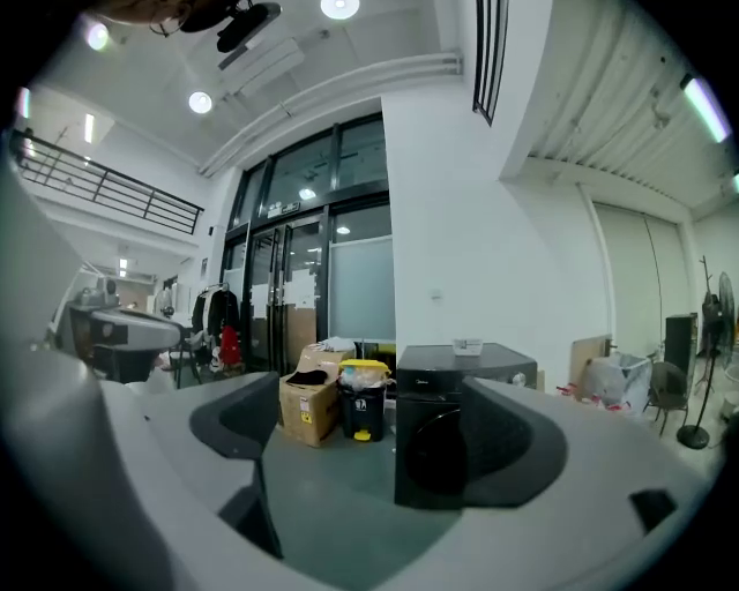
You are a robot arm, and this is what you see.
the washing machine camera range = 0.57 m
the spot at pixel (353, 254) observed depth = 2.15 m
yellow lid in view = yes
